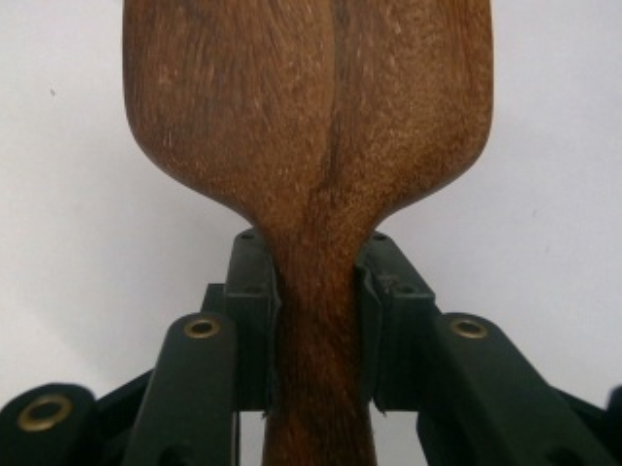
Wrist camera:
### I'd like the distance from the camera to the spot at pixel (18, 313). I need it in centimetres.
16.8 centimetres

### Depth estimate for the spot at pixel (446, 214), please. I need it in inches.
8.4 inches

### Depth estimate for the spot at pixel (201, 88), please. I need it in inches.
2.7 inches

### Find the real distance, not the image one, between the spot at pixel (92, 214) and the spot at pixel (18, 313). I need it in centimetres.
5.3 centimetres

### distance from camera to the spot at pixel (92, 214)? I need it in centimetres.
19.1 centimetres

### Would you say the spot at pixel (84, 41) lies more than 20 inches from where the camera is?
No

